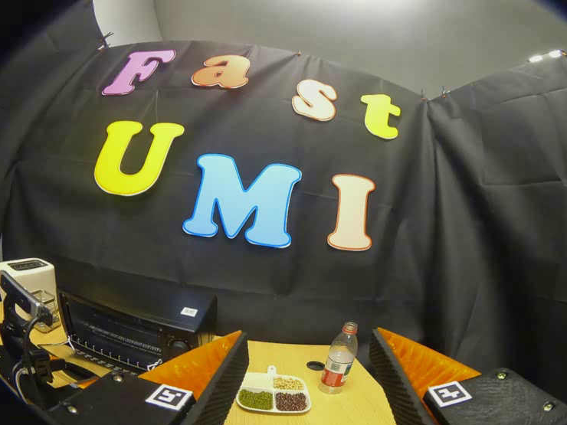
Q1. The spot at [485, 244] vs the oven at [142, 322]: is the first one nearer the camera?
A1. no

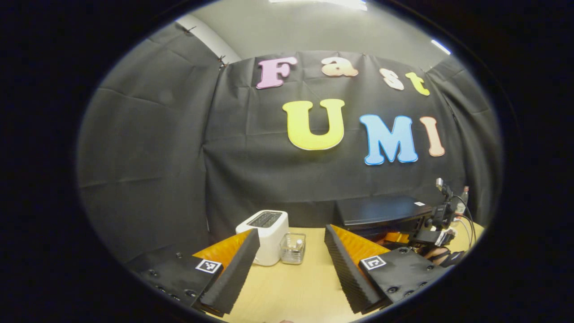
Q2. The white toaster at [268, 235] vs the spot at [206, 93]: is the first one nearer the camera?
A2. yes

